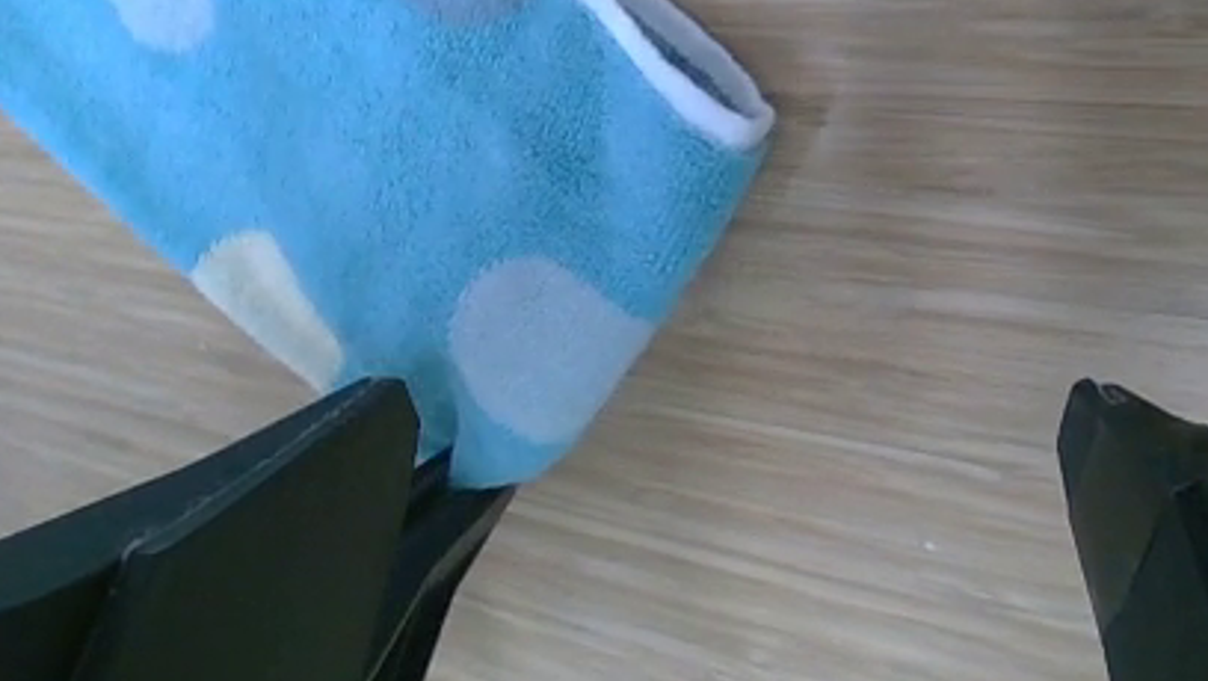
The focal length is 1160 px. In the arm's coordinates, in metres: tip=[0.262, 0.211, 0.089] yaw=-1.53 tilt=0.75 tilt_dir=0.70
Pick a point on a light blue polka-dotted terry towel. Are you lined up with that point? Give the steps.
Light blue polka-dotted terry towel: pixel (389, 108)
Where the gripper would land, going straight down: (940, 264)
Gap right in the image: about -0.115 m
Gap up in the image: about 0.021 m
Image right, in the arm's axes = (cos(yaw), sin(yaw)) = (cos(-1.53), sin(-1.53)) = (0.041, -0.999)
Image up, in the arm's axes = (-sin(yaw), cos(yaw)) = (0.999, 0.041)
Move = gap right * image right + gap up * image up = -0.115 * (0.041, -0.999) + 0.021 * (0.999, 0.041) = (0.016, 0.116) m
New position = tip + move = (0.262, 0.211) + (0.016, 0.116) = (0.278, 0.327) m
Length of the move = sqrt(0.016^2 + 0.116^2) = 0.117 m
Lined up (within 0.02 m)? 0.117 >= 0.02, so no
